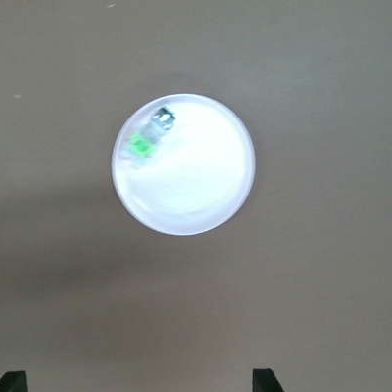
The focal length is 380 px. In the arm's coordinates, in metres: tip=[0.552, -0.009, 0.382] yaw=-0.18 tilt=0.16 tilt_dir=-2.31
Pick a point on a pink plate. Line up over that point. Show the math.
Pink plate: pixel (197, 188)
Spot straight below the gripper: (178, 212)
Error right in the image ~ 0.027 m
Error up in the image ~ 0.033 m
Image right, in the arm's axes = (cos(yaw), sin(yaw)) = (cos(-0.18), sin(-0.18)) = (0.984, -0.179)
Image up, in the arm's axes = (-sin(yaw), cos(yaw)) = (0.179, 0.984)
Move = error right * image right + error up * image up = 0.027 * (0.984, -0.179) + 0.033 * (0.179, 0.984) = (0.032, 0.028) m
New position = tip + move = (0.552, -0.009) + (0.032, 0.028) = (0.584, 0.019) m
Length of the move = sqrt(0.032**2 + 0.028**2) = 0.043 m
Lined up already (within 0.02 m)? 0.043 >= 0.02, so no
